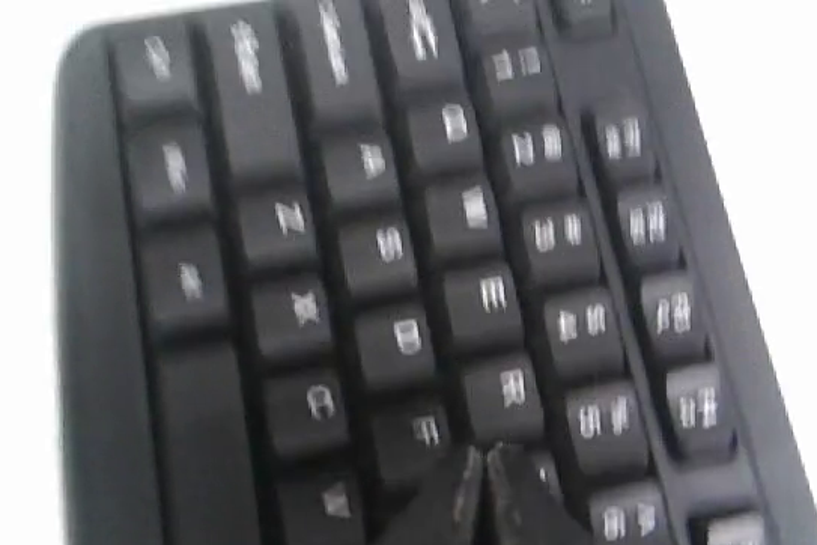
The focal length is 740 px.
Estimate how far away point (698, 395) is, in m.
0.14
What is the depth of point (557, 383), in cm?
14.5
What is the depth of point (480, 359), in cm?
14.5
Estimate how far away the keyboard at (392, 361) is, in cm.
14.6
